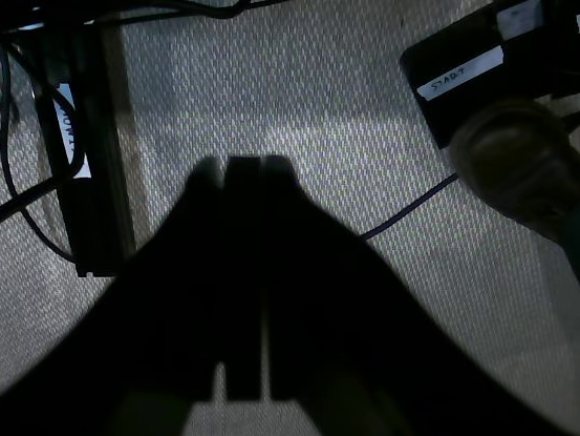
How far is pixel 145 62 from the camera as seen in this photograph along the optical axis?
0.647m

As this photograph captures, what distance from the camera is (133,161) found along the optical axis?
0.711 metres

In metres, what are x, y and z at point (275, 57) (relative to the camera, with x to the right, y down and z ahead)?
(-0.017, -0.180, 0.650)

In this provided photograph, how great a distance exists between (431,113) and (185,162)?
0.985 feet

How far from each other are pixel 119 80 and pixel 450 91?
37.0cm

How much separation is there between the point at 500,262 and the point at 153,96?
50.5cm

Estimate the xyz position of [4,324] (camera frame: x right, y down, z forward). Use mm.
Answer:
(-414, 154, 829)

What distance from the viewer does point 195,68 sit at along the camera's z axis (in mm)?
654

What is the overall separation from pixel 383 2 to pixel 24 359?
71.4 centimetres

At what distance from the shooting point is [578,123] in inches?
26.75

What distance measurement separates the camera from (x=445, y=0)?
0.622 m

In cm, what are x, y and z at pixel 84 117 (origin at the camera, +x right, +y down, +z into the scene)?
(-23.8, -11.7, 66.8)

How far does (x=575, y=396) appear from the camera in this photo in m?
0.926

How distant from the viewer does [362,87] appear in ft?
2.204

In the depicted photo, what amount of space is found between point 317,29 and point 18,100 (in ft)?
1.149

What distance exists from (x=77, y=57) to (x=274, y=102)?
22.4cm

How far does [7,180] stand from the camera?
0.714 metres

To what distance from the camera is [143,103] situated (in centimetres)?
67.3
